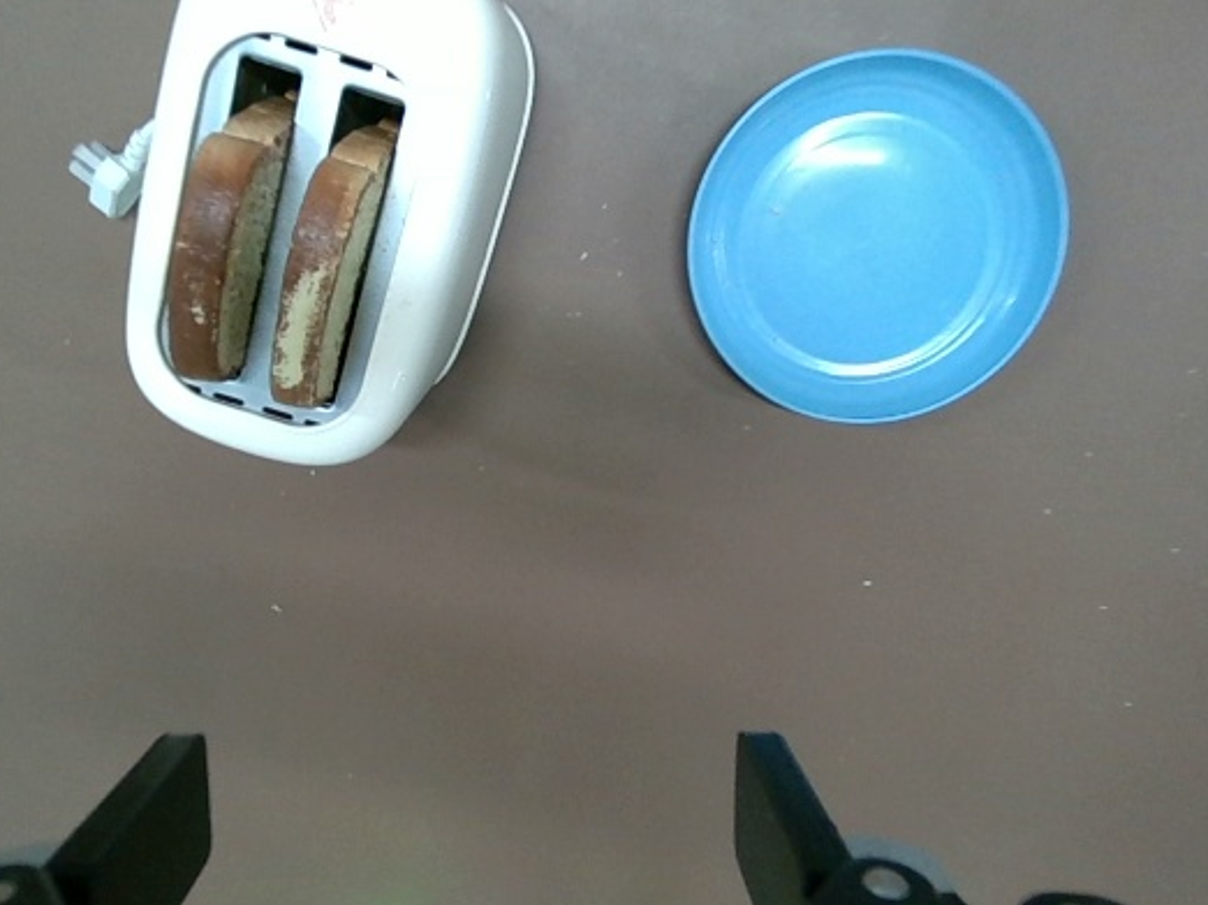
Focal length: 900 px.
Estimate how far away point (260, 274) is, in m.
0.36
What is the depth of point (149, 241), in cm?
35.8
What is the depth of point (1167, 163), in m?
0.48
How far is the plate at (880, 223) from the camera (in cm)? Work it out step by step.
Physical span: about 19.7 cm
Edge pixels: (704, 322), (1052, 148)
Span in the image = sqrt((1052 - 704)^2 + (322 - 148)^2) = 389 px
Distance from the camera = focal length * physical span / span in the image = 900 * 19.7 / 389 = 45.6 cm
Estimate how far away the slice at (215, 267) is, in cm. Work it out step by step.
Physical span: about 10.5 cm
Edge pixels: (192, 379), (249, 107)
Span in the image = sqrt((249 - 192)^2 + (379 - 107)^2) = 278 px
Distance from the camera = focal length * physical span / span in the image = 900 * 10.5 / 278 = 34.0 cm
